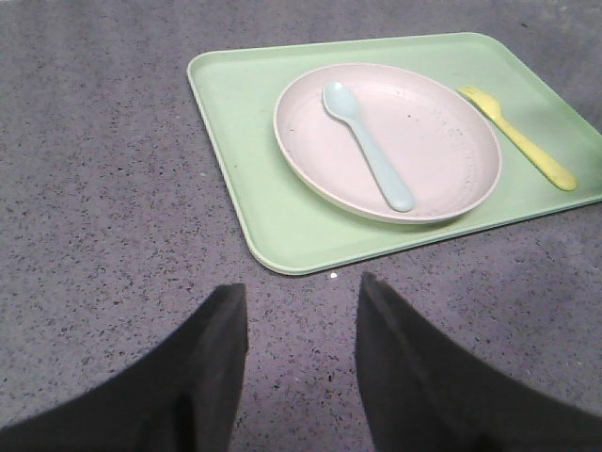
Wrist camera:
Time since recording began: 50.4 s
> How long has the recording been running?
It has been running for 50.4 s.
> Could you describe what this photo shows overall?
A pale green tray sits on a dark speckled surface, holding a pale pink plate with a light blue spoon on it and a yellow fork beside the plate. Two dark, blurry gripper fingers reach in from the bottom edge.
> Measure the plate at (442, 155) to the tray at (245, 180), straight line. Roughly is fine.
0.18 m
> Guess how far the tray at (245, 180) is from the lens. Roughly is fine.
0.37 m
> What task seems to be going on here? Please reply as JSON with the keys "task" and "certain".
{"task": "possibly arranging or picking up tableware", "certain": false}
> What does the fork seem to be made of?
It looks like it is made of plastic.
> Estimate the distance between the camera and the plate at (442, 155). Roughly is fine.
0.42 m
